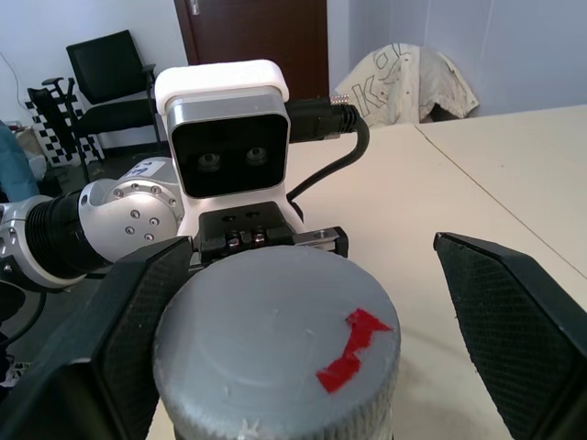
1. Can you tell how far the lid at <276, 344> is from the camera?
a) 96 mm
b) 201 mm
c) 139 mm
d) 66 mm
d
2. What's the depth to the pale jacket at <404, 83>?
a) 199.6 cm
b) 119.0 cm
b
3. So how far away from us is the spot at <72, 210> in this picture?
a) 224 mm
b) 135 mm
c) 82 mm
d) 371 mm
a
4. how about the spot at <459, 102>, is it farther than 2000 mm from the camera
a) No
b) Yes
a
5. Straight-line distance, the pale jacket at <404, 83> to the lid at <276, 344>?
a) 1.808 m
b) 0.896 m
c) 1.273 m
c
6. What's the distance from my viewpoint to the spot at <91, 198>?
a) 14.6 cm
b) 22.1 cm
b
